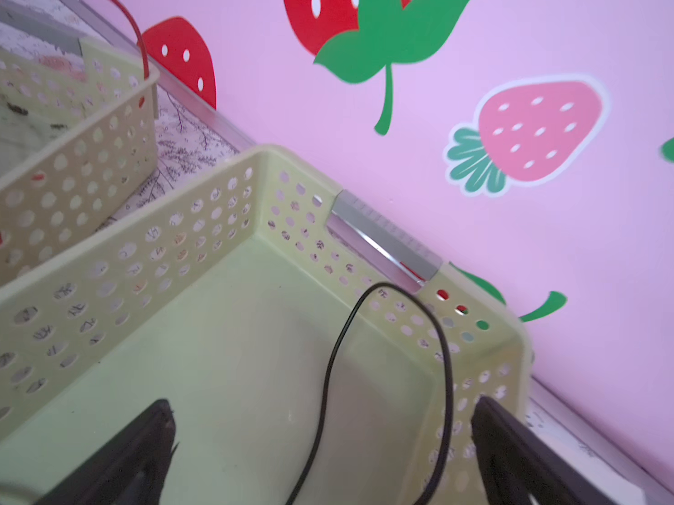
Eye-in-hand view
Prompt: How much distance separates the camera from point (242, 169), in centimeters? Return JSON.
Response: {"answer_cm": 19.9}

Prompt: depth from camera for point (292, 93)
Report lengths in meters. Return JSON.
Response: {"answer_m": 0.301}

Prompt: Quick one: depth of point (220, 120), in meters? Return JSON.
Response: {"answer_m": 0.356}

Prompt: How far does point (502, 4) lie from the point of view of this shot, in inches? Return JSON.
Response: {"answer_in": 7.4}

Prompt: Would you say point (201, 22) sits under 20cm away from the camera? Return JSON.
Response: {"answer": false}

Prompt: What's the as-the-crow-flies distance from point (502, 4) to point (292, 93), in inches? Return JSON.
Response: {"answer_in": 7.3}

